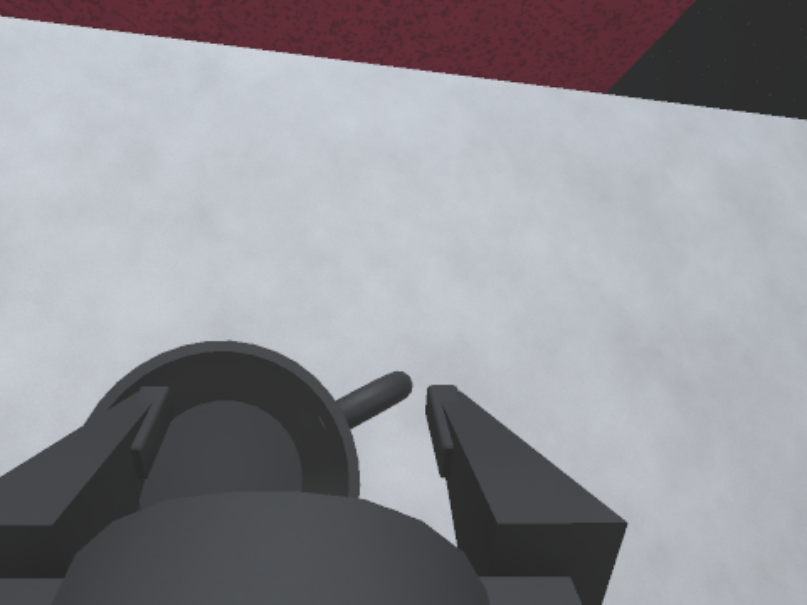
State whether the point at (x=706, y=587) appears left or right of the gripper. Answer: right
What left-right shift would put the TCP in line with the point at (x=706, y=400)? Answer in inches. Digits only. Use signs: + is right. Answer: 8.1
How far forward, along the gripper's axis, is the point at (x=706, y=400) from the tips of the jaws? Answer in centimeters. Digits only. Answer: 12.2
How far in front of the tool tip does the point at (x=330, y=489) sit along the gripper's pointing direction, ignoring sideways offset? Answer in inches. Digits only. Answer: 0.4
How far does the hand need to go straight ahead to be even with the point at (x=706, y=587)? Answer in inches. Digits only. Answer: 2.3
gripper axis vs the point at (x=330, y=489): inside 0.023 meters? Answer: nope
